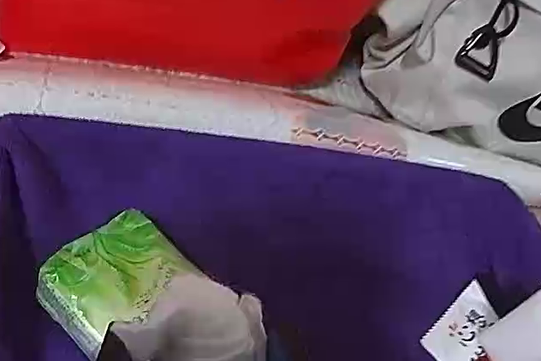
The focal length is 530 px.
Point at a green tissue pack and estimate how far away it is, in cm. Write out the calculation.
Position in the image: (117, 274)
Opposite edges: (59, 323), (159, 231)
Size in pixels = √((159 - 59)² + (323 - 231)²) = 136 px
Physical size ≈ 5.7 cm
Distance from the camera = focal length · physical size / size in pixels = 530 · 5.7 / 136 = 22.2 cm
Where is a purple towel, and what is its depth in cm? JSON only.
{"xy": [297, 225], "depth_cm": 27.9}
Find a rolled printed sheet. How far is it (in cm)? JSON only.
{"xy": [126, 97], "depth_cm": 25.5}
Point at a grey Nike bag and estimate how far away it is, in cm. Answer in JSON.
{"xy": [511, 54], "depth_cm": 31.7}
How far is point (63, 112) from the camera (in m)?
0.237
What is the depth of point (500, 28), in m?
0.311
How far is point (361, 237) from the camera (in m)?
0.292
